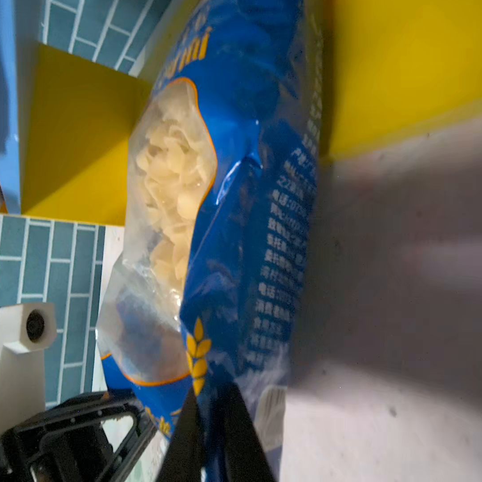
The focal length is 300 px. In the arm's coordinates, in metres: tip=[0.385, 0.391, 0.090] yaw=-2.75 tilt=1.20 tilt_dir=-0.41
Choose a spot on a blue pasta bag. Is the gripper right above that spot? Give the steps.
Blue pasta bag: at (200, 305)
Going straight down, the gripper lands at: (265, 388)
Gap right in the image ≈ 0.012 m (measured in the arm's xy plane; from this camera angle, the point appears left of the landing spot)
Gap up in the image ≈ 0.025 m
Image right, in the arm's axes = (cos(yaw), sin(yaw)) = (cos(-2.75), sin(-2.75)) = (-0.924, -0.382)
Image up, in the arm's axes = (-sin(yaw), cos(yaw)) = (0.382, -0.924)
Move = gap right × image right + gap up × image up = 0.012 × (-0.924, -0.382) + 0.025 × (0.382, -0.924) = (-0.002, -0.028) m
New position = tip + move = (0.385, 0.391) + (-0.002, -0.028) = (0.383, 0.363) m
Length of the move = √((-0.002)² + (-0.028)²) = 0.028 m
Lined up (within 0.02 m)? 0.028 ≥ 0.02, so no
